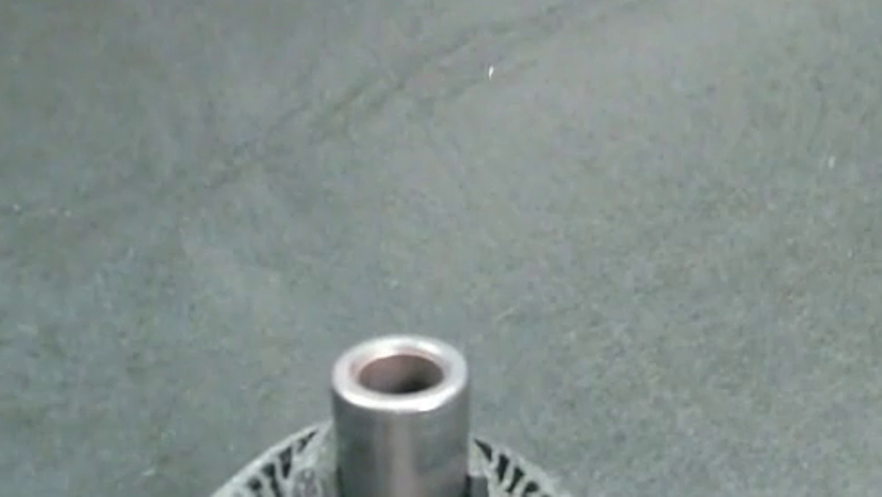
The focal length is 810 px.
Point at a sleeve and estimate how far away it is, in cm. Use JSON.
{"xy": [400, 476], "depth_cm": 11.0}
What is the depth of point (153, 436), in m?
0.184
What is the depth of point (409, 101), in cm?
23.3
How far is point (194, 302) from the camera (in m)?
0.201
